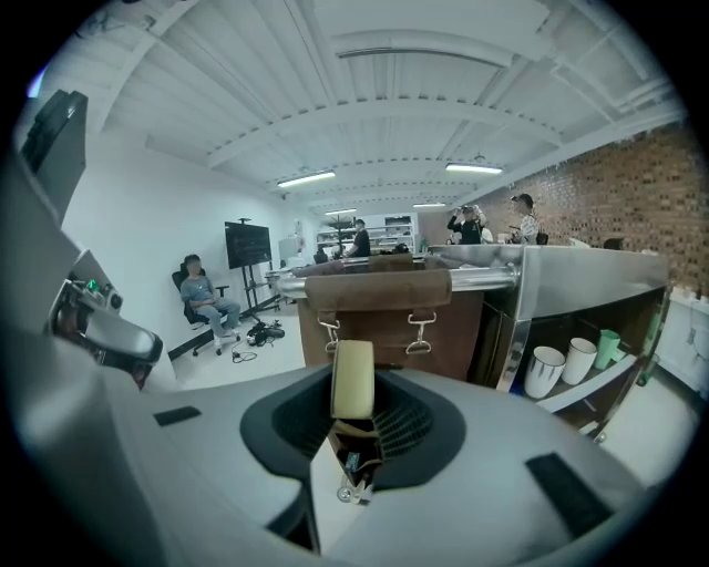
Q1. Of the two, the spot at (295, 173) and the spot at (349, 213), which is closest to the camera?
A: the spot at (349, 213)
B: the spot at (295, 173)
A1. B

Q2. Of the two, the spot at (367, 213) and the spot at (248, 196), which is closest to the camera?
A: the spot at (248, 196)
B: the spot at (367, 213)
A2. A

Q3. Of the two, the spot at (398, 152) and the spot at (245, 268), which is closest to the camera?
A: the spot at (398, 152)
B: the spot at (245, 268)
A3. A

Q4. Estimate depth: the spot at (289, 312).
A: 5.88 m
B: 3.45 m
C: 2.03 m
A4. B

Q5. Distance from the spot at (349, 213) to the spot at (248, 196)?
A: 2.81 m
B: 5.59 m
A5. A

Q6. How far is the spot at (295, 173) away from the spot at (289, 312)?
A: 6.05 m
B: 3.22 m
A6. B

